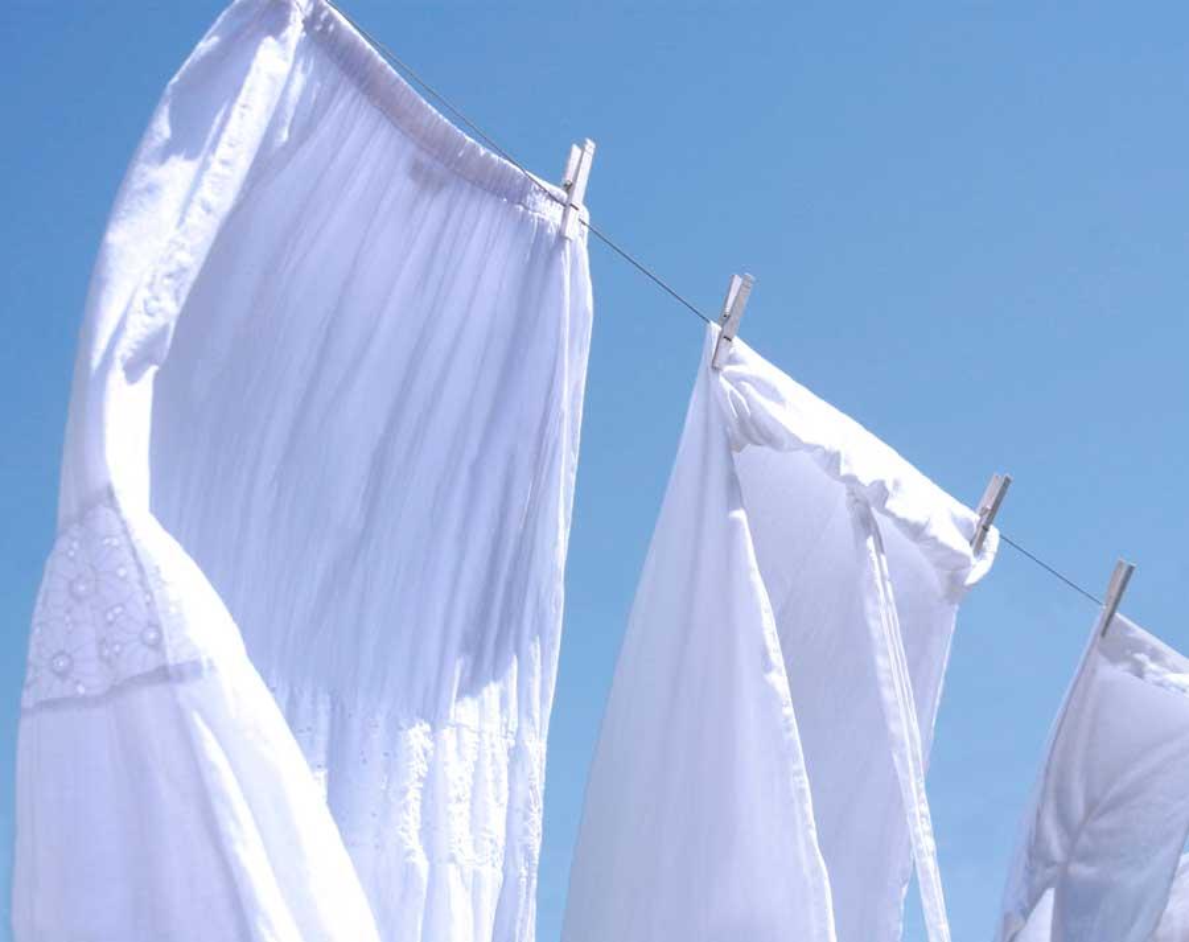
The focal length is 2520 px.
What's the camera depth reading for the white clothespin at pixel <576, 185>, in centimetres?
179
